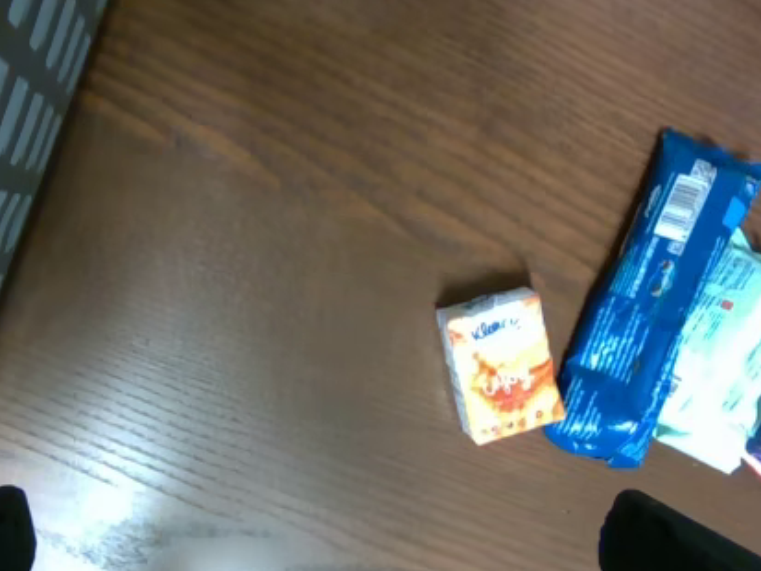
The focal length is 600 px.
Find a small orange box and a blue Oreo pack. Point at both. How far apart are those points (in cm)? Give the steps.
Small orange box: pixel (491, 326), depth ≈ 31.1 cm
Blue Oreo pack: pixel (704, 186), depth ≈ 31.7 cm
Difference across the image ≈ 13.9 cm
Depth difference = 31.7 - 31.1 = 0.6 cm
Distance = sqrt(difference across the image^2 + depth difference^2) = sqrt(13.9^2 + 0.6^2) = 13.9 cm
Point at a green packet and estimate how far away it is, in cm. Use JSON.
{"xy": [758, 317], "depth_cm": 32.4}
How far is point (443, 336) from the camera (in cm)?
32.8
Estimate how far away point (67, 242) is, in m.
0.307
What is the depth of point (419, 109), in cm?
32.4
